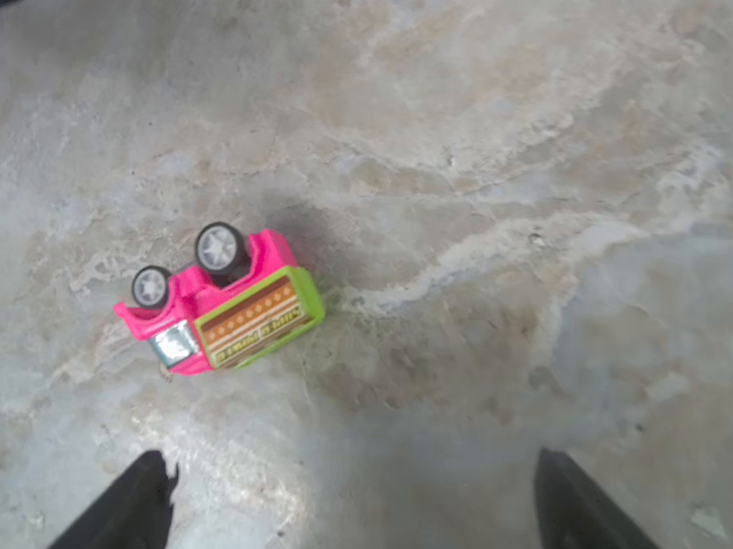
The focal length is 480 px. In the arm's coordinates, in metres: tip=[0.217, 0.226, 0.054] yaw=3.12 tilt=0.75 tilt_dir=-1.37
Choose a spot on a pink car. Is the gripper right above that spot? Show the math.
Pink car: pixel (216, 317)
Going straight down, the gripper lands at: (378, 434)
Offset right in the picture ≈ -0.039 m
Offset up in the picture ≈ 0.030 m
Picture right, in the arm's axes = (cos(yaw), sin(yaw)) = (cos(3.12), sin(3.12)) = (-1.000, 0.022)
Picture up, in the arm's axes = (-sin(yaw), cos(yaw)) = (-0.022, -1.000)
Move = offset right * picture right + offset up * picture up = -0.039 * (-1.000, 0.022) + 0.030 * (-0.022, -1.000) = (0.038, -0.031) m
Target = tip + move = (0.217, 0.226) + (0.038, -0.031) = (0.255, 0.195) m
Length of the move = sqrt(0.038^2 + (-0.031)^2) = 0.049 m
Lined up (within 0.02 m)? 0.049 >= 0.02, so no
